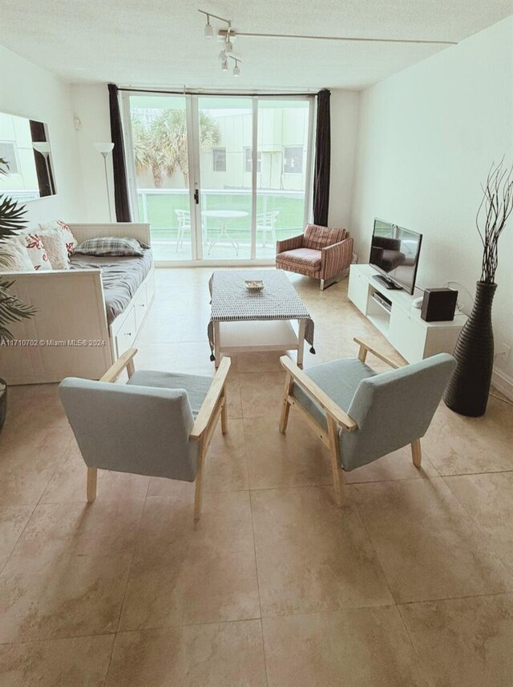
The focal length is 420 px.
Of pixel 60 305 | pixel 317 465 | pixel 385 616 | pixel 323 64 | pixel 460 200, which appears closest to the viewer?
pixel 385 616

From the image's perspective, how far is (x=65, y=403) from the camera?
161cm

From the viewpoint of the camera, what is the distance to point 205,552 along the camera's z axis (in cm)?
174

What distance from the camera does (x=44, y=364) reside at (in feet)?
9.73

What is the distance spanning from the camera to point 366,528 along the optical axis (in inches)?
73.2

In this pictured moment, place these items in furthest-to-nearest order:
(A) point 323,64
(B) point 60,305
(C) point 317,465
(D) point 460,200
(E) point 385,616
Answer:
(A) point 323,64 → (D) point 460,200 → (B) point 60,305 → (C) point 317,465 → (E) point 385,616

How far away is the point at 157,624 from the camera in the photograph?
1466mm

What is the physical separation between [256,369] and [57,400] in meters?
1.44

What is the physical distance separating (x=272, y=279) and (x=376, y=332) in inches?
43.8

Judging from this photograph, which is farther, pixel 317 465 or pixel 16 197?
pixel 16 197

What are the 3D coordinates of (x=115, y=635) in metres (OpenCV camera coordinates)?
(-0.48, 1.00, 1.43)

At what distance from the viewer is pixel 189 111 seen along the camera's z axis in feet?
18.3

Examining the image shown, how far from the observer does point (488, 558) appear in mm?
1729

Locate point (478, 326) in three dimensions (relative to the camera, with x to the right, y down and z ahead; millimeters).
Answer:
(1333, -104, 2512)

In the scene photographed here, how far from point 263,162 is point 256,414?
452 centimetres

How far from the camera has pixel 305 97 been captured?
224 inches

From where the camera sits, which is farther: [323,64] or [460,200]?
[323,64]

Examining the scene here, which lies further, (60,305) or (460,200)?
(460,200)

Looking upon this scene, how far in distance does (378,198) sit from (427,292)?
2554 millimetres

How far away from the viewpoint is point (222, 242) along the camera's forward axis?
639 cm

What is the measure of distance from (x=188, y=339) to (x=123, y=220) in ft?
9.36

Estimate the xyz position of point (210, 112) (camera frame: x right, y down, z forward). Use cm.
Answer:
(-63, -314, 566)

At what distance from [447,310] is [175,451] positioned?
236cm
